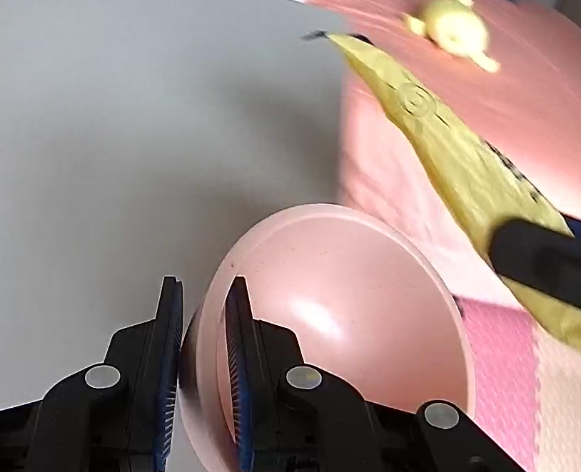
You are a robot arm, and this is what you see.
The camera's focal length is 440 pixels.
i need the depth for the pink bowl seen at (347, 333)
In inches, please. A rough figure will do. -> About 6 in.
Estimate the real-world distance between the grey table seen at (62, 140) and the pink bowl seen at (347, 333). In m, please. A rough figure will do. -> About 0.16 m.
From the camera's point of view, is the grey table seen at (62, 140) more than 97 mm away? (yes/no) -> Yes.
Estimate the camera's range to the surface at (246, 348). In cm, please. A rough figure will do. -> About 8 cm.
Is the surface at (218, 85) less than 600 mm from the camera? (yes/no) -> Yes.
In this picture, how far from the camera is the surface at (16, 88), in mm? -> About 211 mm.
